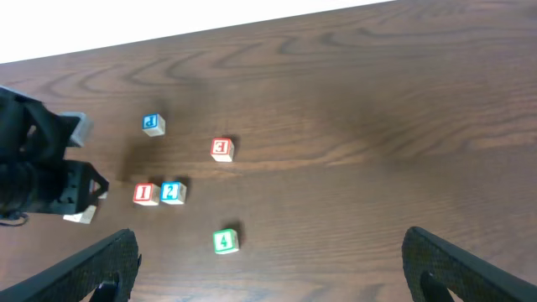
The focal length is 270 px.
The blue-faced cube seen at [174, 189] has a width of 38 mm.
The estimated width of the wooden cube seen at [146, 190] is 39 mm.
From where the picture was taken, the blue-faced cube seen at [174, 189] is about 438 mm away.
